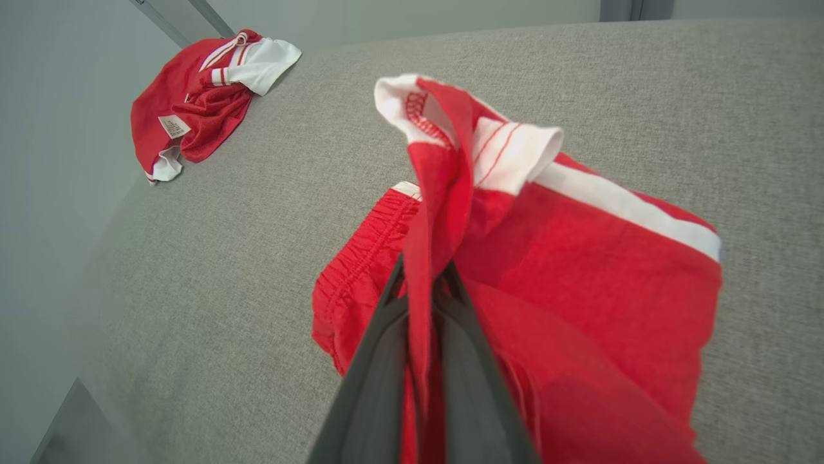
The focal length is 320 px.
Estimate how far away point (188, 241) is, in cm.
30.1
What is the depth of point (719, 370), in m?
0.123
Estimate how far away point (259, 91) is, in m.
0.352
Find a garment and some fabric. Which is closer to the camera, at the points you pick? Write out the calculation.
Garment: at (190, 107), depth ~ 33.3 cm
Fabric: at (687, 115), depth ~ 17.0 cm
Comparison: 17.0 < 33.3
Closer: fabric
